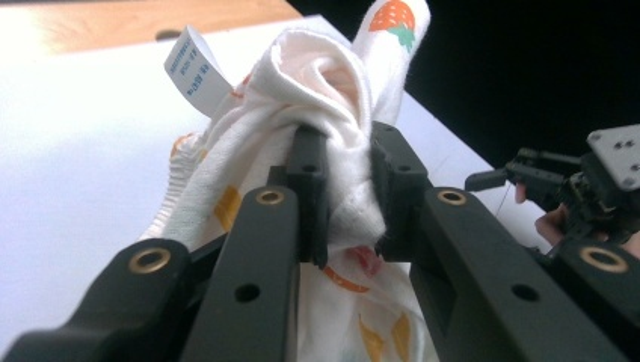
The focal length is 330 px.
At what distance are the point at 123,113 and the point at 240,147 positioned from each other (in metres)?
0.212

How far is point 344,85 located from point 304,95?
0.017 meters

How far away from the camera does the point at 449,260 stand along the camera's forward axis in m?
0.066

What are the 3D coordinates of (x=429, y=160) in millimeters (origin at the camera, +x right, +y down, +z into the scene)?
(138, -26, 413)

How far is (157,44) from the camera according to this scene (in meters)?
0.328

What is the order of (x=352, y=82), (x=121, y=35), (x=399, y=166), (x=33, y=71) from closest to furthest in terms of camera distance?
(x=399, y=166) < (x=352, y=82) < (x=33, y=71) < (x=121, y=35)

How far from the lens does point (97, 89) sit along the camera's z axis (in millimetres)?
269

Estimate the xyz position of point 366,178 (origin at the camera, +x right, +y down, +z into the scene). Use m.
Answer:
(0.014, -0.001, 0.097)

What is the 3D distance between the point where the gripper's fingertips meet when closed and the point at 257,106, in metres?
0.032

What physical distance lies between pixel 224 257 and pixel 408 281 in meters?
0.060

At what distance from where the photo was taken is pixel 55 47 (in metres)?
0.300

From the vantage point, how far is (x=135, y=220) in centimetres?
22.0

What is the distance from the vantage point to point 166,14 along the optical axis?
40.1 cm

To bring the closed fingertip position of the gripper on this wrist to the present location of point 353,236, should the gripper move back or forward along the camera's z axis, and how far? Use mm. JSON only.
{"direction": "back", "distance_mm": 18}

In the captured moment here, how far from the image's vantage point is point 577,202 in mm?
291

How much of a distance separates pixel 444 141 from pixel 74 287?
0.435m

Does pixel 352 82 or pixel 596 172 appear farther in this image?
pixel 596 172

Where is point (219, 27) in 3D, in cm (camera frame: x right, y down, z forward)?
(-13.3, -20.3, 43.1)

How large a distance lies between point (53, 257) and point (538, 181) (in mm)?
388

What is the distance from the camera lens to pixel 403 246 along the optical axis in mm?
90

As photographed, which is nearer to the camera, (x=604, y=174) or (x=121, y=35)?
(x=604, y=174)

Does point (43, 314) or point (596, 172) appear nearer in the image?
point (43, 314)

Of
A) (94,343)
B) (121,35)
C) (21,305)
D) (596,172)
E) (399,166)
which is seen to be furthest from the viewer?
(121,35)

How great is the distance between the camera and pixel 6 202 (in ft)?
0.637

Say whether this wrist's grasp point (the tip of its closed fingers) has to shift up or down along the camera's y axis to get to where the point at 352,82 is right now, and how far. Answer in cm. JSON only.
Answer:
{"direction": "up", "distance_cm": 2.8}

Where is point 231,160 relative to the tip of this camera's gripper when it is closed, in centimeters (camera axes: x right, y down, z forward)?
(-3.4, -0.2, 0.1)

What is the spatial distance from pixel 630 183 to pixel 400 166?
10.53 inches
